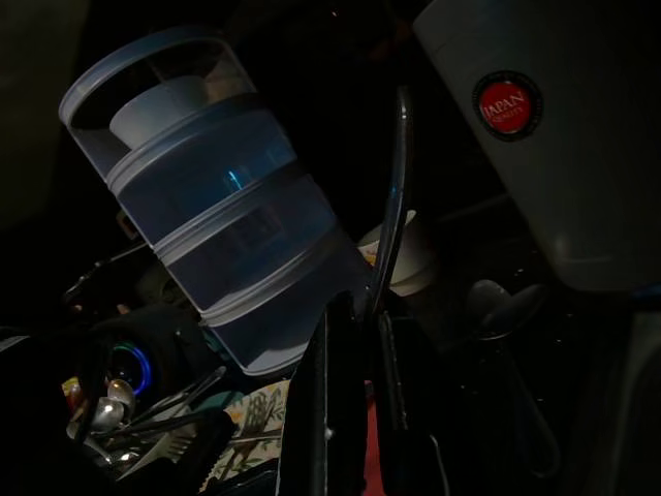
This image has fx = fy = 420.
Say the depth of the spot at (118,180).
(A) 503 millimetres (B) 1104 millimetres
(A)
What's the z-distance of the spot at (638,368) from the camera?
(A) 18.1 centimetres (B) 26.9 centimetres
(B)
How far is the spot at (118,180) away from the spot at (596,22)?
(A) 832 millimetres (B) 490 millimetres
(B)
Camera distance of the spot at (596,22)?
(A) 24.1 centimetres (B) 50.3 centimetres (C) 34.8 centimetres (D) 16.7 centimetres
(A)
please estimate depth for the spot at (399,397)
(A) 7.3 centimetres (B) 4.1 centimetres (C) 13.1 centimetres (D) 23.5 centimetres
(A)
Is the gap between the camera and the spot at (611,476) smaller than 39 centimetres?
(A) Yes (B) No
(A)
